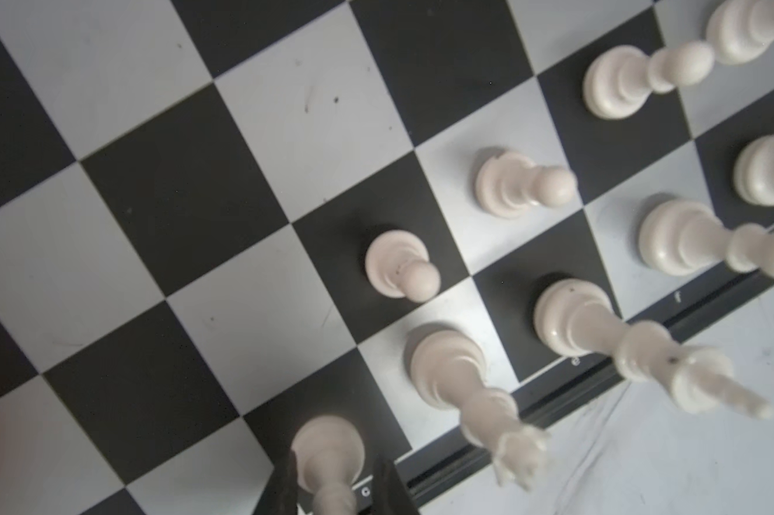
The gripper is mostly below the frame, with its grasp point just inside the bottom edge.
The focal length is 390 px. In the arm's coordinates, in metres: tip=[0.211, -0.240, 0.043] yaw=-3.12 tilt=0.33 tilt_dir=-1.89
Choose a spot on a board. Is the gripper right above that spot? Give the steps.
Board: pixel (114, 127)
Going straight down, the gripper lands at: (333, 484)
Gap right in the picture ≈ -0.049 m
Gap up in the picture ≈ 0.078 m
Picture right, in the arm's axes = (cos(yaw), sin(yaw)) = (cos(-3.12), sin(-3.12)) = (-1.000, -0.022)
Picture up, in the arm's axes = (-sin(yaw), cos(yaw)) = (0.022, -1.000)
Move = gap right × picture right + gap up × picture up = -0.049 × (-1.000, -0.022) + 0.078 × (0.022, -1.000) = (0.051, -0.077) m
New position = tip + move = (0.211, -0.240) + (0.051, -0.077) = (0.262, -0.317) m
Distance to move = √(0.051² + (-0.077)²) = 0.092 m
Lined up (within 0.02 m)? 0.092 ≥ 0.02, so no
